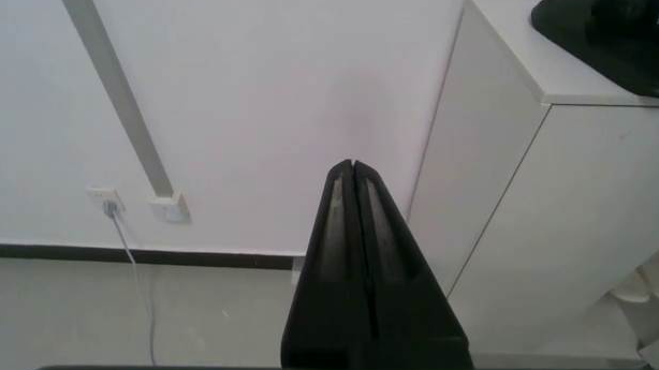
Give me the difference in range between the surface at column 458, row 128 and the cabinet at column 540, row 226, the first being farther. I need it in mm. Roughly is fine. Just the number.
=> 100
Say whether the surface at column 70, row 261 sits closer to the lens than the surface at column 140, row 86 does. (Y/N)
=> N
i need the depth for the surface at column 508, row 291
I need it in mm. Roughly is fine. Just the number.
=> 476
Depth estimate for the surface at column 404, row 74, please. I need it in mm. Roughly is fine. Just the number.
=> 527
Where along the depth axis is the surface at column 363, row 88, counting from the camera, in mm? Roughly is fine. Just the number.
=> 546
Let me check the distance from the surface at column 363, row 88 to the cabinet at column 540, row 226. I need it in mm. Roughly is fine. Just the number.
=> 312
